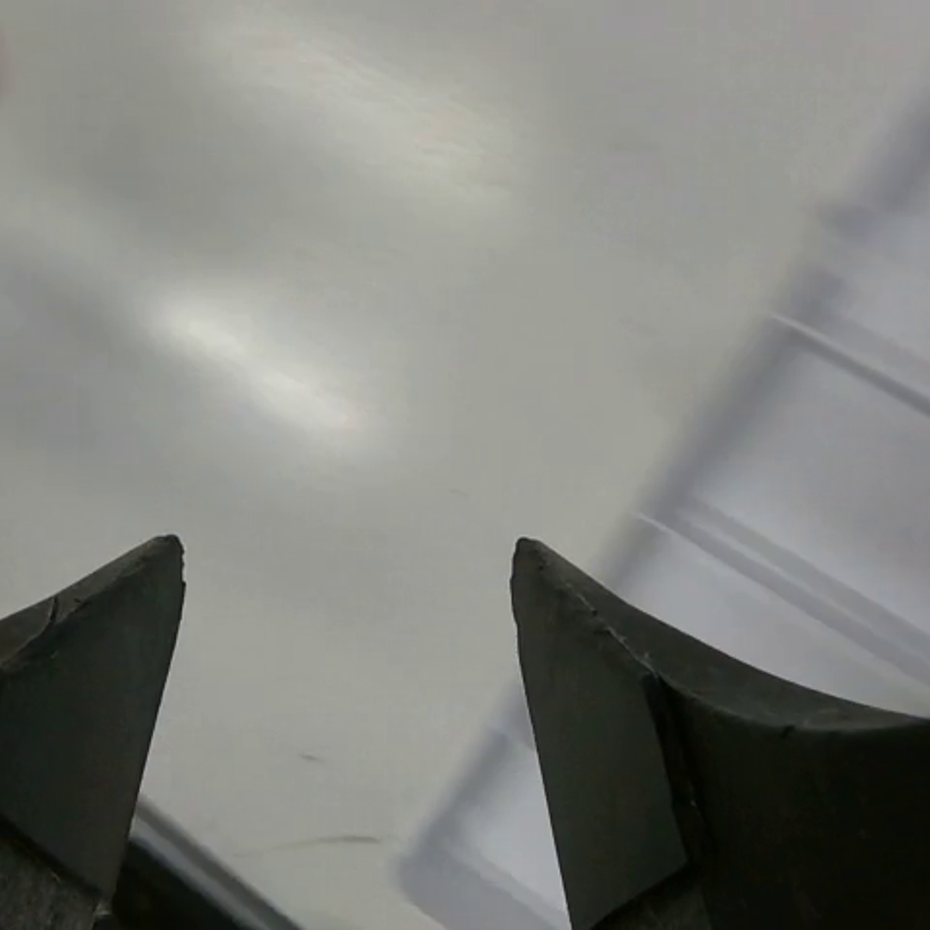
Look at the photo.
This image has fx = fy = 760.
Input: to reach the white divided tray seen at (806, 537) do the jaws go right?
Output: yes
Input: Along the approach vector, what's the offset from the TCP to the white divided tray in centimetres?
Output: 7.7 cm
